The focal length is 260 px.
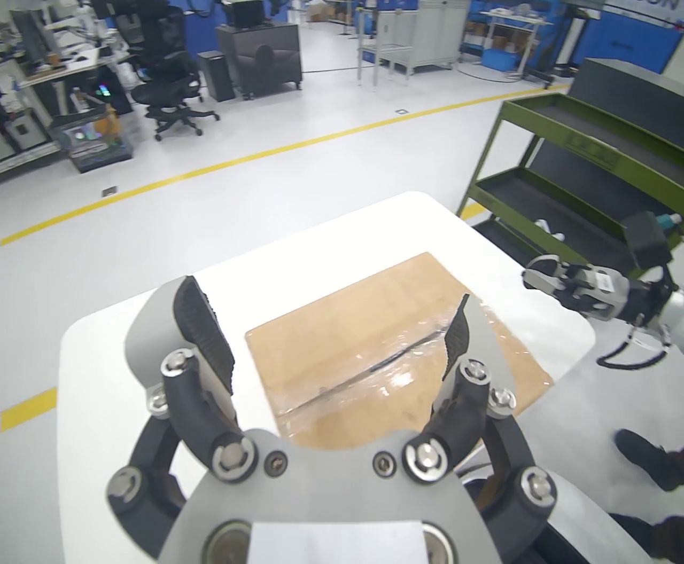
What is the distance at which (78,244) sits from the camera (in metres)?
1.527

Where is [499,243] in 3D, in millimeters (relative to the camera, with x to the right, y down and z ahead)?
(895, -220, 1342)

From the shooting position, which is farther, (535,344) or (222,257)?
(222,257)

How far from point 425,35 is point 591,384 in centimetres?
448.7

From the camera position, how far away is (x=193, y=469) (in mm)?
373

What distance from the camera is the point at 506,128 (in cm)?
261.2

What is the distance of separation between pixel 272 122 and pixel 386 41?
2.202 meters

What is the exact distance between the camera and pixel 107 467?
36.8cm

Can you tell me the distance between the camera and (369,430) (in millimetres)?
261

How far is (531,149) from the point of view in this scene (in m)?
1.115

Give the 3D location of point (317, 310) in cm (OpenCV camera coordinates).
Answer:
(-2.1, 3.5, 34.6)

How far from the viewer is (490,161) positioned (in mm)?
2197

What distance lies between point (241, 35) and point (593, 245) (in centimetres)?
365.1

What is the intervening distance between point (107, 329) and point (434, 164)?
2352 millimetres

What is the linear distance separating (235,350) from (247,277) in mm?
179

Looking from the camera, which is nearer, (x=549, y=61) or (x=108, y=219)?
(x=108, y=219)

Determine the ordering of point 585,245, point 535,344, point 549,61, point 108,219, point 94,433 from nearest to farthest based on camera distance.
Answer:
point 94,433
point 535,344
point 585,245
point 108,219
point 549,61

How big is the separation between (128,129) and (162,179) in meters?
1.287

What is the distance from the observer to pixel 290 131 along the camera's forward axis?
247.5 cm

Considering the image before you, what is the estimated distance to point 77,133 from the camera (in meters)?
1.895

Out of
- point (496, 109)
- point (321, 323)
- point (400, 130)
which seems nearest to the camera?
point (321, 323)

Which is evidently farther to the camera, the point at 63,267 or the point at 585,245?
the point at 63,267

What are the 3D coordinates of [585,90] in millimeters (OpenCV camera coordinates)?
(1003, -771, 894)
